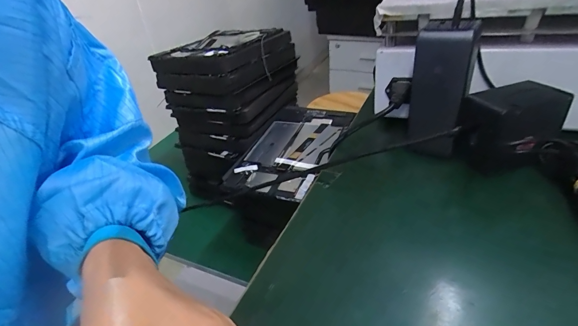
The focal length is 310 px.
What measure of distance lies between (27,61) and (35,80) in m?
0.01

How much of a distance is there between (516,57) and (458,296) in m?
0.31

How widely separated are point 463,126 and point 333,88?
130.6 centimetres

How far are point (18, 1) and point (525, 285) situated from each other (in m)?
0.53

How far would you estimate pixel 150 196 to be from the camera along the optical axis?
248mm

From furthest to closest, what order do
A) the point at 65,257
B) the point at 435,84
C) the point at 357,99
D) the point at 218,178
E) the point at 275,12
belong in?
the point at 275,12 > the point at 357,99 > the point at 218,178 > the point at 435,84 > the point at 65,257

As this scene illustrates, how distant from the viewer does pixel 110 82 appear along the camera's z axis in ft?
1.05

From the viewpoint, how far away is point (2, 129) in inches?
8.04

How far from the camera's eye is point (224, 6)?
5.423ft

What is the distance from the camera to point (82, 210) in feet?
0.71

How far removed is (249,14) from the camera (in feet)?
5.51

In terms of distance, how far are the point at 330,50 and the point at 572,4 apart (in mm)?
1301

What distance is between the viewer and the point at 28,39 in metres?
0.21

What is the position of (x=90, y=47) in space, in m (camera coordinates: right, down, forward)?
(-0.196, -0.114, 0.307)

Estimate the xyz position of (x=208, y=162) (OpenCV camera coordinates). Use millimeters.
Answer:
(-148, -1, 576)

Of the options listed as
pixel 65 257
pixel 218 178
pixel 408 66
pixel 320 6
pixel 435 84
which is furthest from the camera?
pixel 320 6

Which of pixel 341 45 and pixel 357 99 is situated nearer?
pixel 357 99

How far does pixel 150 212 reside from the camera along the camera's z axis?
0.24 metres

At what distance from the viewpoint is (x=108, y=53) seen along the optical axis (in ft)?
1.04

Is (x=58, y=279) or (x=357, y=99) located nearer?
(x=58, y=279)

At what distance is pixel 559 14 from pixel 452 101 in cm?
11.1

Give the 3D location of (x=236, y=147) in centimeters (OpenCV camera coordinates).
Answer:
(-9.2, -2.8, 54.9)

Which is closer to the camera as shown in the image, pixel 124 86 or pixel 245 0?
pixel 124 86
